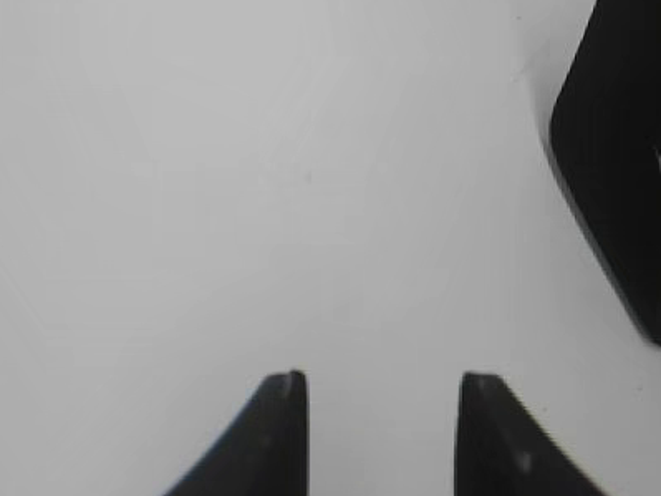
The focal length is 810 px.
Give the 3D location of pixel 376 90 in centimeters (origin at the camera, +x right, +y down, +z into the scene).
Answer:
(3.0, -10.3, 52.5)

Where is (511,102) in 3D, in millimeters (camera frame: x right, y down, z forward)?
(115, -93, 511)

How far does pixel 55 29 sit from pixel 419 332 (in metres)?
0.357

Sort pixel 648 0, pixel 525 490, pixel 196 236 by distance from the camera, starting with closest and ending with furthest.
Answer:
1. pixel 525 490
2. pixel 648 0
3. pixel 196 236

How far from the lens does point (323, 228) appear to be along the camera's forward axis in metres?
0.457

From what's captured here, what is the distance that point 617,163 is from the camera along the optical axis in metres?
0.410

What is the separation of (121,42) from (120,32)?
13 mm

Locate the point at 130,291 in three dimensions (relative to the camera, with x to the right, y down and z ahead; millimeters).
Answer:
(-106, 23, 438)

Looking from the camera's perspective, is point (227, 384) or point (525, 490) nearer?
point (525, 490)

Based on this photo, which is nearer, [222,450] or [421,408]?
[222,450]

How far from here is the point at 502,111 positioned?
1.658ft

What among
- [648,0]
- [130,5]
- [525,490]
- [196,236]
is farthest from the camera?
[130,5]

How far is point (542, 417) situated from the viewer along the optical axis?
379mm

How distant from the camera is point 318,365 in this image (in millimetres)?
403

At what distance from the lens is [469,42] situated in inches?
21.66

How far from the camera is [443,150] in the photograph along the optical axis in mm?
489

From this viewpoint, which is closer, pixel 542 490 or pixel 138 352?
pixel 542 490

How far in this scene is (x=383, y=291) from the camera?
0.428 meters

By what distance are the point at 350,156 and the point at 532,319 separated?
151mm

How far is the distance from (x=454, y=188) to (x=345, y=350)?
0.408 ft

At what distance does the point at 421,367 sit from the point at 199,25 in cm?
31.2

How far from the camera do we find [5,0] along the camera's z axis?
61.1cm

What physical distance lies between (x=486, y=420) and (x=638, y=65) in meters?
0.325
